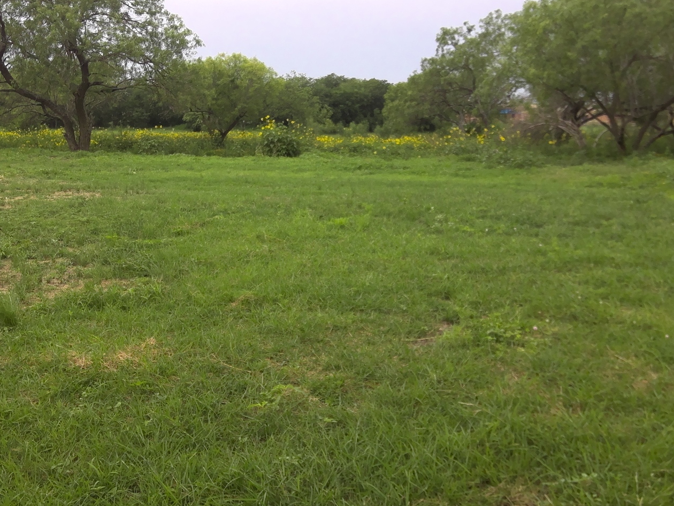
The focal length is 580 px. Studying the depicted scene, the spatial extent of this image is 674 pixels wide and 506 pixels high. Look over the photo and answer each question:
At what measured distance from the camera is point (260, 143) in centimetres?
2096

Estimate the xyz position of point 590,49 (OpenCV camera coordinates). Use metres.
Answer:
(7.05, -5.67, 16.59)

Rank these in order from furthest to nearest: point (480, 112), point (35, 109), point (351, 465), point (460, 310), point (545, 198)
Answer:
point (480, 112) → point (35, 109) → point (545, 198) → point (460, 310) → point (351, 465)

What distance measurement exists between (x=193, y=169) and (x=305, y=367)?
12214mm

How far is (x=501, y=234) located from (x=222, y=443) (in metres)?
5.04

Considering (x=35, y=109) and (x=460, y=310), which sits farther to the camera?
(x=35, y=109)

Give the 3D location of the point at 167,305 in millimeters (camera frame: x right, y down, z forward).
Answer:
(-1317, 405, 4440)

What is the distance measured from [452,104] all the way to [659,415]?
96.1ft

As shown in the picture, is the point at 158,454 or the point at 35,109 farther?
the point at 35,109

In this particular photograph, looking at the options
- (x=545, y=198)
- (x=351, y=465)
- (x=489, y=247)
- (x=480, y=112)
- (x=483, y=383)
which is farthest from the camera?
(x=480, y=112)

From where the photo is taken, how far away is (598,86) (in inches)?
686

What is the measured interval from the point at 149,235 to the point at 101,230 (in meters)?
0.67

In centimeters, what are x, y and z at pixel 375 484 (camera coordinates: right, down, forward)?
(16, 96, 244)

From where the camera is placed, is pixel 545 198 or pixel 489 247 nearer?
pixel 489 247

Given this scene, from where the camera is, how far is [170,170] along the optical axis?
14.6 metres

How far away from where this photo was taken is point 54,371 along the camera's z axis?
334 centimetres

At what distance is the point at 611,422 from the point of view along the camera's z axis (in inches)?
114

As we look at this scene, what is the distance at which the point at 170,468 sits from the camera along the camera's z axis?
2.50 metres

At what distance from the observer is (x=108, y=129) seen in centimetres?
2719

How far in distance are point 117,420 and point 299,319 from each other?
159cm

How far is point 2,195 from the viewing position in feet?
31.8

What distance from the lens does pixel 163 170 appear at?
14.6 m

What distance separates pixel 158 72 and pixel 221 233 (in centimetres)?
1505
